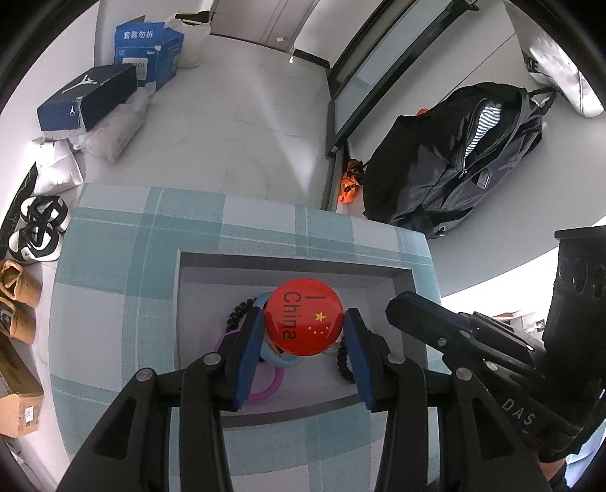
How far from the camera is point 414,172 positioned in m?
0.383

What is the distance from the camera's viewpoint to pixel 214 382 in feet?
0.224

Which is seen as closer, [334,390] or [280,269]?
[280,269]

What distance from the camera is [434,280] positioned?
30.2 cm

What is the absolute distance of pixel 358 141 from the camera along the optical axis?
2.866 ft

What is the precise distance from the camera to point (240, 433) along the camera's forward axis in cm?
13.9

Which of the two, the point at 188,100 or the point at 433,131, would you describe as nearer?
the point at 433,131

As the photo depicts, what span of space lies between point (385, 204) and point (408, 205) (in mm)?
59

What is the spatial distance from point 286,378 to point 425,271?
0.240m

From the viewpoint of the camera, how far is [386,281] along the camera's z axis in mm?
210

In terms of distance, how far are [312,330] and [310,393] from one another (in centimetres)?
9.7

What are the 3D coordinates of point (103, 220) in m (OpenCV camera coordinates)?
(-0.174, -0.033, 0.146)

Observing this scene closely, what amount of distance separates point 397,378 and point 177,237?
184mm

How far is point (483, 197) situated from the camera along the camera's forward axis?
1.131 feet

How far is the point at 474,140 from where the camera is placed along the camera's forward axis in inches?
10.61

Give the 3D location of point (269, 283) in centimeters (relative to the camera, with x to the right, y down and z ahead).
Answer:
(-2.6, 2.0, 18.2)

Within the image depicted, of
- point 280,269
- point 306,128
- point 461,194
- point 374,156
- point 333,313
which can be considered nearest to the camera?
point 333,313
